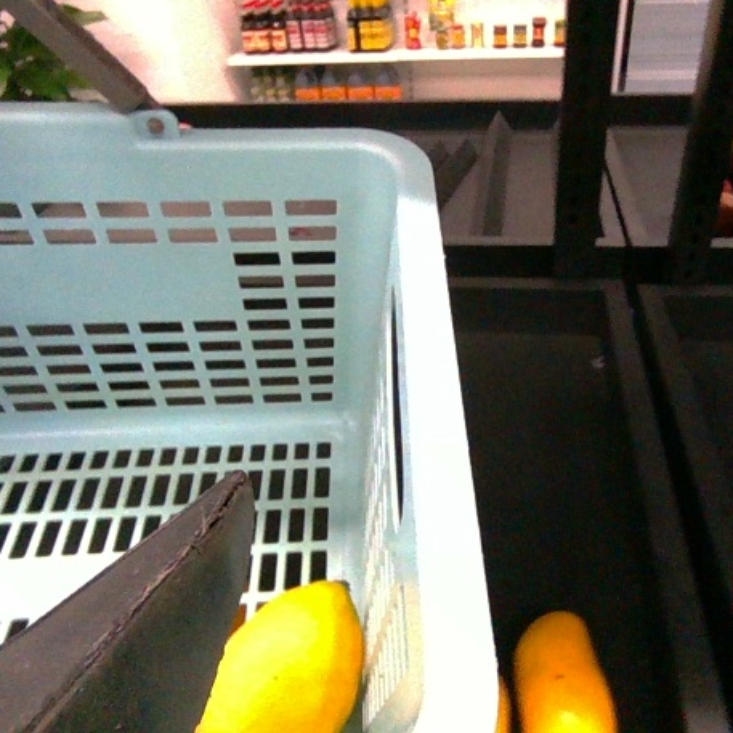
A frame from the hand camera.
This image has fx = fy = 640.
offset fingertips→the lemon seen at (289, 676), gripper frame, all three axes
A) right: 7.7 cm, down: 16.7 cm, forward: 7.9 cm
B) right: 7.7 cm, up: 16.7 cm, forward: 7.9 cm
C) left: 7.7 cm, up: 16.7 cm, forward: 7.9 cm
D) left: 7.7 cm, down: 16.7 cm, forward: 7.9 cm
=> D) left: 7.7 cm, down: 16.7 cm, forward: 7.9 cm
Depth to the basket seen at (185, 307), please.
A) 34.3 cm
B) 50.8 cm
C) 23.1 cm
=> A) 34.3 cm
Right or left: which way to slide the gripper toward the basket seen at (185, 307)?
A) right
B) left
=> B) left
